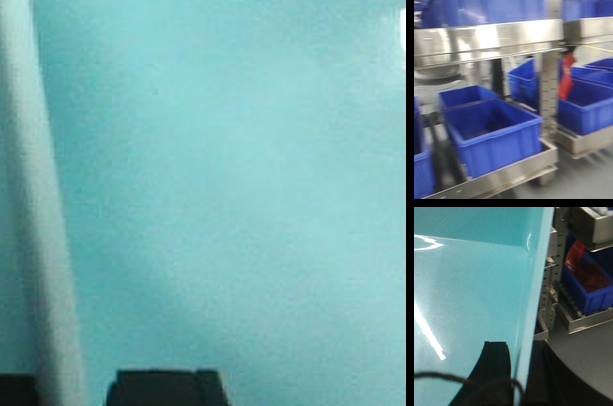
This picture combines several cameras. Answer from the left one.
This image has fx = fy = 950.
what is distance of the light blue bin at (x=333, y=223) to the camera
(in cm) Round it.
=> About 23 centimetres.
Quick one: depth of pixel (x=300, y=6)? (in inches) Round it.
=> Estimated at 9 inches.
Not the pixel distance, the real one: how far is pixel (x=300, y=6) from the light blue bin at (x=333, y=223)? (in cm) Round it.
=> Straight line: 5 centimetres.
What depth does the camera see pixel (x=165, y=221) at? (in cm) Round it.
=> That's 21 centimetres.
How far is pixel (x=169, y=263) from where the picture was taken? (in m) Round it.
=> 0.21 metres or so.
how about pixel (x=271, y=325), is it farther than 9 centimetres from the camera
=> yes
